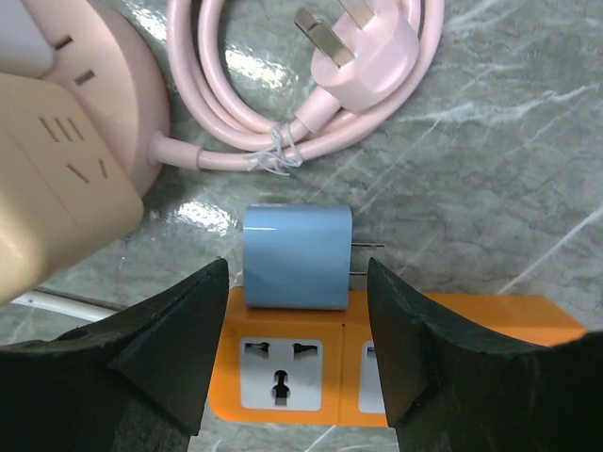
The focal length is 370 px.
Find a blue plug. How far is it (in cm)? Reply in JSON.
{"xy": [299, 257], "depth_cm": 14.2}
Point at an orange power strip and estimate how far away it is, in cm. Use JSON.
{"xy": [284, 376], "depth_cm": 15.2}
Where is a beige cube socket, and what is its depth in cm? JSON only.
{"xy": [52, 180], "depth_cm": 9.6}
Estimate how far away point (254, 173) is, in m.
0.16
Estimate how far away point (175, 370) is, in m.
0.10
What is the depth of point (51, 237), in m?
0.09
